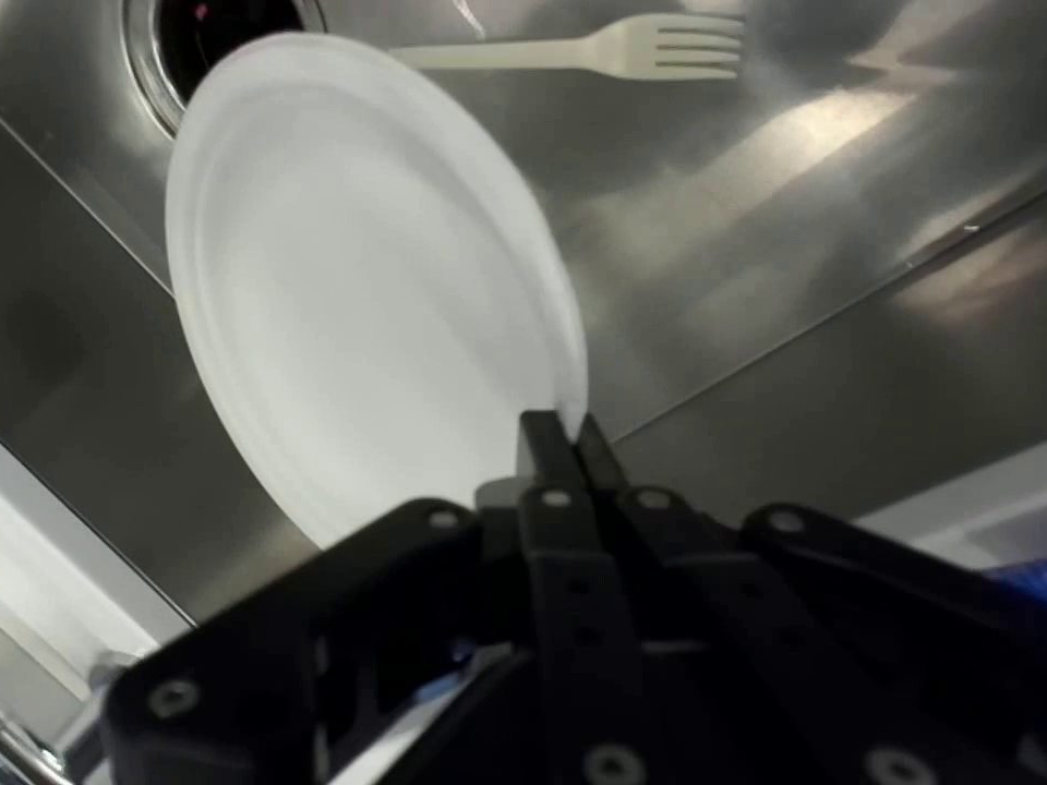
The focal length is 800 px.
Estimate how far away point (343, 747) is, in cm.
9.6
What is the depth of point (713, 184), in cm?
35.2
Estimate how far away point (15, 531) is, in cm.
36.8
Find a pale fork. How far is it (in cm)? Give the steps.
Location: (580, 52)
Endpoints: (407, 47), (741, 47)
Size in the image = 741 − 407 = 334 px
Real size ≈ 14.6 cm
Distance = focal length × real size / size in the image = 800 × 14.6 / 334 = 35.0 cm
